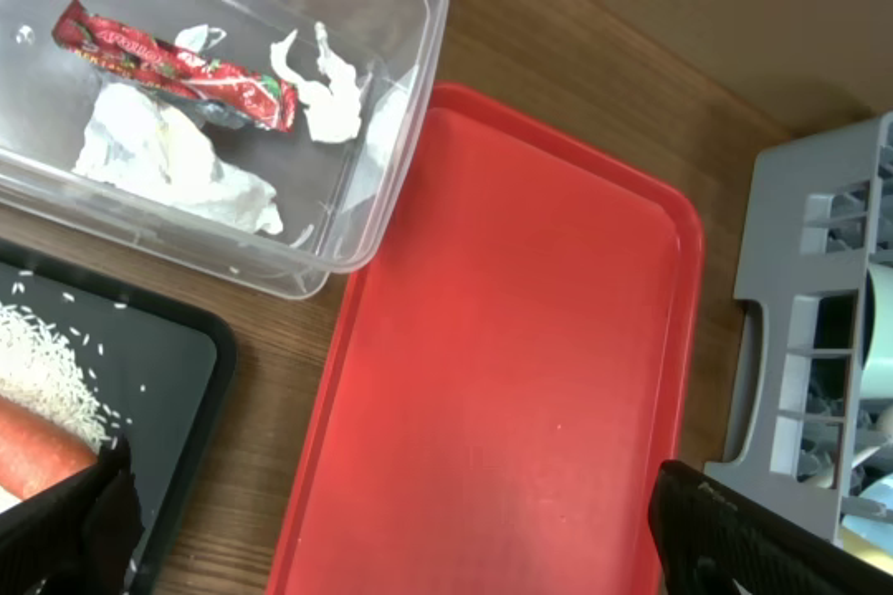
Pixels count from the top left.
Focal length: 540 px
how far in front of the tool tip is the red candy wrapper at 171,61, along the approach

around 26.4 centimeters

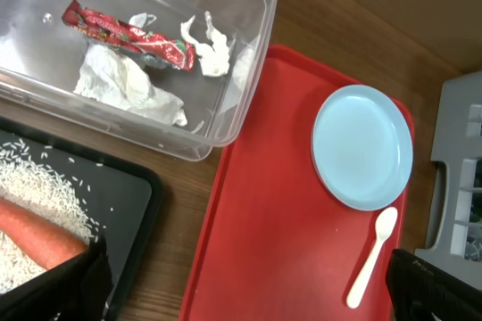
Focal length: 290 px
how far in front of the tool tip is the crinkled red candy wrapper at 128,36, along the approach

around 26.2 centimeters

